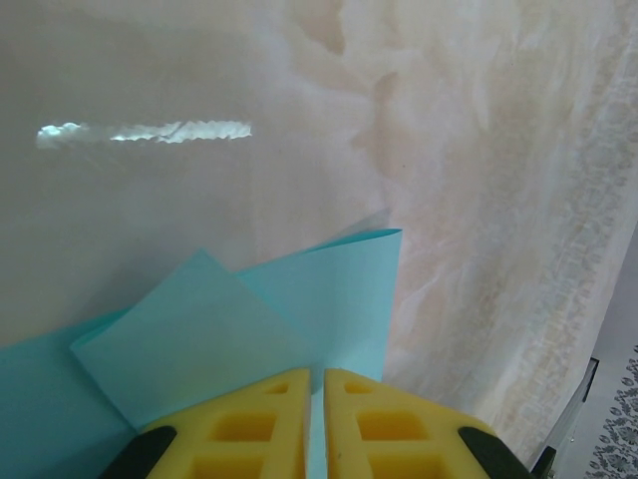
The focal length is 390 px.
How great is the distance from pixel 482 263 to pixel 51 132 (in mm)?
146

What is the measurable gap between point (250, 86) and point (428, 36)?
0.166ft

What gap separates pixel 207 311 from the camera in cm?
6.6

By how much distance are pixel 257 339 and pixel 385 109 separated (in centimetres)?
5.5

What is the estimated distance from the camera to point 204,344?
0.068m

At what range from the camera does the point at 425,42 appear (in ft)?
0.288

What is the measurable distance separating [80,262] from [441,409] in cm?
6.3

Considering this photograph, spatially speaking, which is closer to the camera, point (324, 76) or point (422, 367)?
point (324, 76)

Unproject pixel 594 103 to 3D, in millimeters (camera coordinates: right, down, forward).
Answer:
(143, -71, 197)

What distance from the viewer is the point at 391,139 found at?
89 mm

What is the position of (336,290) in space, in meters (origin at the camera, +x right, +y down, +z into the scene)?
(0.005, 0.011, 0.090)

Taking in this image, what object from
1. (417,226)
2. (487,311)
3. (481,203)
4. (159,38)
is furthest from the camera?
(487,311)

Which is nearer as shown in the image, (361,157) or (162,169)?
(162,169)

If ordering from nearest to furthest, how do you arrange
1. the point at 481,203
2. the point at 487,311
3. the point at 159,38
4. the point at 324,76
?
1. the point at 159,38
2. the point at 324,76
3. the point at 481,203
4. the point at 487,311

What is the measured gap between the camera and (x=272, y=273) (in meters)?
0.075

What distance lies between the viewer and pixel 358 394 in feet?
0.245

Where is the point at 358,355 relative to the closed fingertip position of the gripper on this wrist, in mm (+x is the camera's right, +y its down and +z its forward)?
(11, -4, 11)

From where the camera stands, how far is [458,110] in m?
0.107

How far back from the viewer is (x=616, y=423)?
62.9 centimetres

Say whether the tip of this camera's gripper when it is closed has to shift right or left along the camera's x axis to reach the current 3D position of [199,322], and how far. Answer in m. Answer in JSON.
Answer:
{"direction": "left", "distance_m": 0.020}

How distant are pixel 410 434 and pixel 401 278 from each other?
4.8cm

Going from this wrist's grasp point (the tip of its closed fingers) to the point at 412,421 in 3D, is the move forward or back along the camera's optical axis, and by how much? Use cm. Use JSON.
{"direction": "back", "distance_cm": 2.4}

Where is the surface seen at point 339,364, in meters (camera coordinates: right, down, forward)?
(0.007, 0.031, 0.099)

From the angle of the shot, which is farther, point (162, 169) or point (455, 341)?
point (455, 341)

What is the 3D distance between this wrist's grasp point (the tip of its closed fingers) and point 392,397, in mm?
25

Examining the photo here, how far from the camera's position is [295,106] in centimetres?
6.8

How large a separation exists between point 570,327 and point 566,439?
38.8 cm
